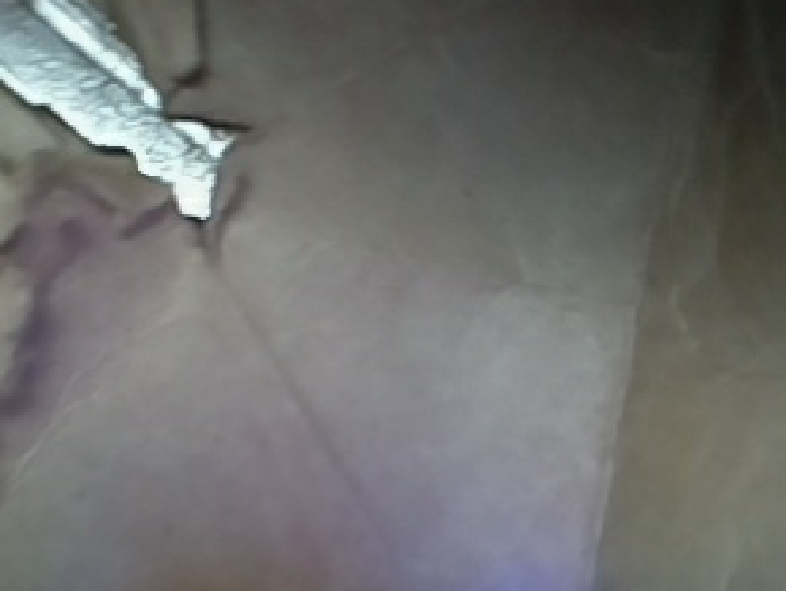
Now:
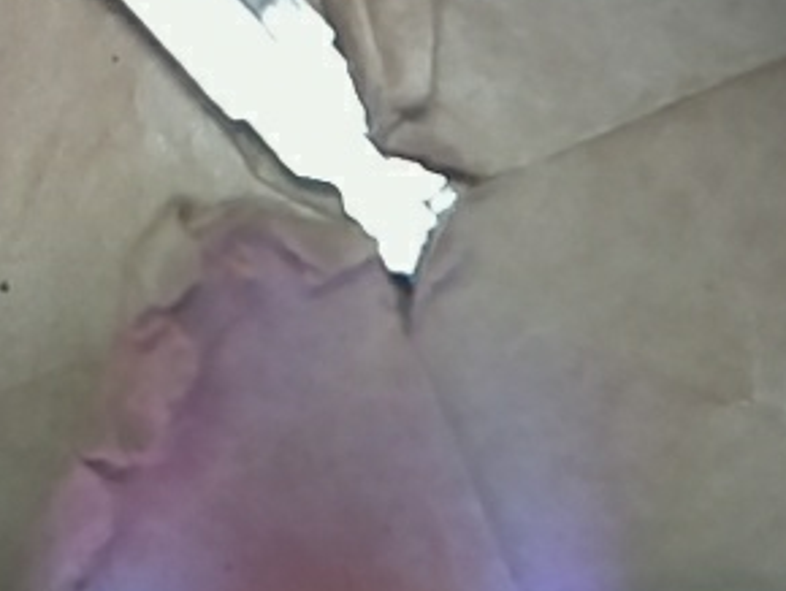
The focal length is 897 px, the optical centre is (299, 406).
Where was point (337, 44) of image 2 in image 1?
[118, 33]
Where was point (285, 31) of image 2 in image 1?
[72, 28]
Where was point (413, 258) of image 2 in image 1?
[205, 203]
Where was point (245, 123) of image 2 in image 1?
[46, 107]
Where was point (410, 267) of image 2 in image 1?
[204, 210]
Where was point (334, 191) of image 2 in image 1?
[129, 154]
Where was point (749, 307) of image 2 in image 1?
[501, 205]
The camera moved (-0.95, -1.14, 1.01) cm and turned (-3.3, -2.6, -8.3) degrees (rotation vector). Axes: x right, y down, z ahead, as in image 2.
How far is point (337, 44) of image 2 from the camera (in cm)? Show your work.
In image 1: (118, 33)
Lens distortion: small
Corrected for the turn = (118, 33) rotated by (3.3, 2.6, 8.3) degrees = (216, -46)
Parallax in x = 216 - 337 = -121 px
Pixels from centre = 216 - 299 = -83 px
Depth = (focal length * move right - pixels from centre * move ahead) / parallax = (897 * (-0.95) - (-83) * 1.01) / (-121) = (-852.15 - (-83.83)) / (-121) = -768.32 / (-121) = 6.3 cm
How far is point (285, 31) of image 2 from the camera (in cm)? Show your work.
In image 1: (72, 28)
Lens distortion: small
Corrected for the turn = (72, 28) rotated by (3.3, 2.6, 8.3) degrees = (171, -57)
Parallax in x = 171 - 285 = -114 px
Pixels from centre = 171 - 299 = -128 px
Depth = (focal length * move right - pixels from centre * move ahead) / parallax = (897 * (-0.95) - (-128) * 1.01) / (-114) = (-852.15 - (-129.28)) / (-114) = -722.87 / (-114) = 6.3 cm
